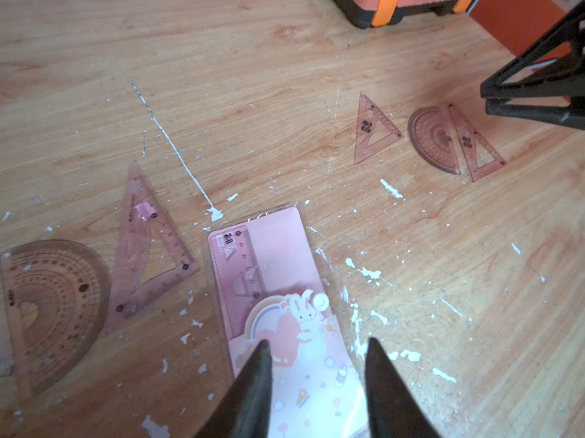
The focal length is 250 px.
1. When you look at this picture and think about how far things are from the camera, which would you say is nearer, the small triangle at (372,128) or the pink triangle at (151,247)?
the pink triangle
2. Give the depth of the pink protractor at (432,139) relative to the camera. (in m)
0.286 meters
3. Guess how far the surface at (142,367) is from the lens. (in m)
0.175 meters
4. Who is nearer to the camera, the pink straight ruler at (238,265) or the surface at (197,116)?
the pink straight ruler at (238,265)
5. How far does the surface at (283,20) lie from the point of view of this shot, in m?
0.353 meters
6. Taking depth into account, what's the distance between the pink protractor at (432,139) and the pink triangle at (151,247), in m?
0.316 meters
